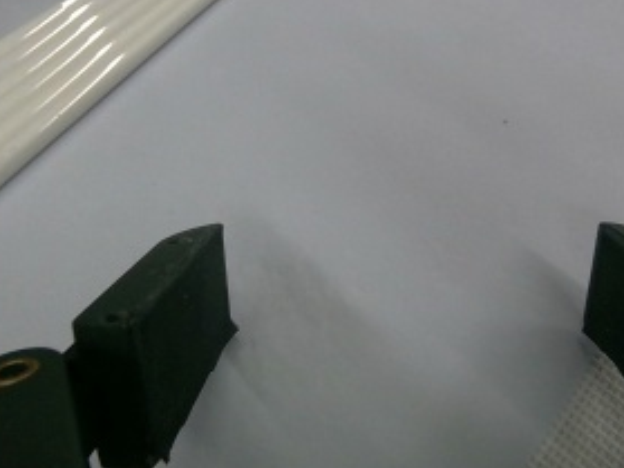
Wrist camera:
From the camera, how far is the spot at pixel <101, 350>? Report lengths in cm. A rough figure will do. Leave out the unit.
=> 6
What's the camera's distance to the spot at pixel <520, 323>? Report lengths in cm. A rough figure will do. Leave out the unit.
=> 10
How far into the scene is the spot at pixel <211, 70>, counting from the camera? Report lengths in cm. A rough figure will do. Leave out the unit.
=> 14
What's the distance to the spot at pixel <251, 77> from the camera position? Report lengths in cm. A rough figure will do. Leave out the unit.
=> 14
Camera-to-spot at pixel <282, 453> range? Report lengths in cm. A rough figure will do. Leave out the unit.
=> 10
